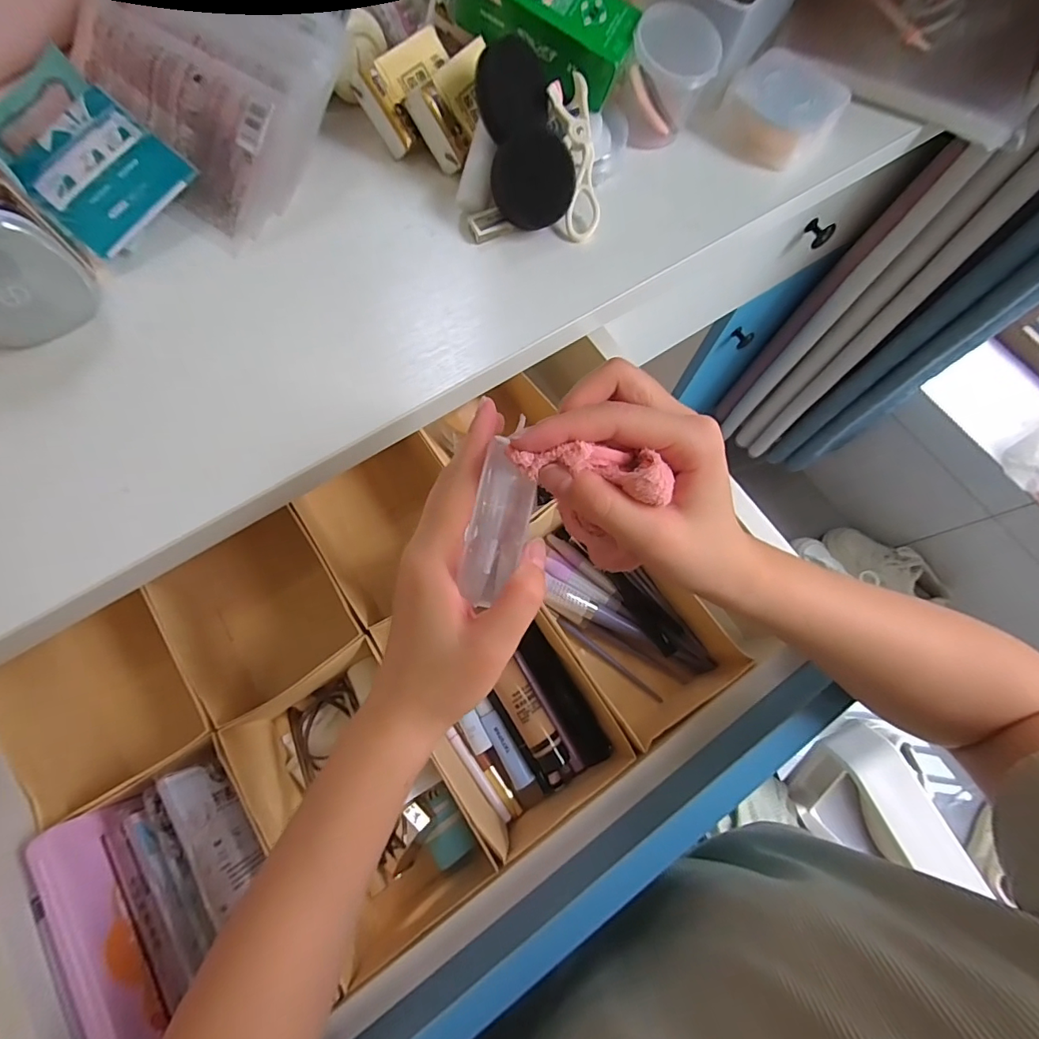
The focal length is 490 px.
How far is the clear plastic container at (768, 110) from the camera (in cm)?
39.8
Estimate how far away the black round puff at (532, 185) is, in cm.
34.5
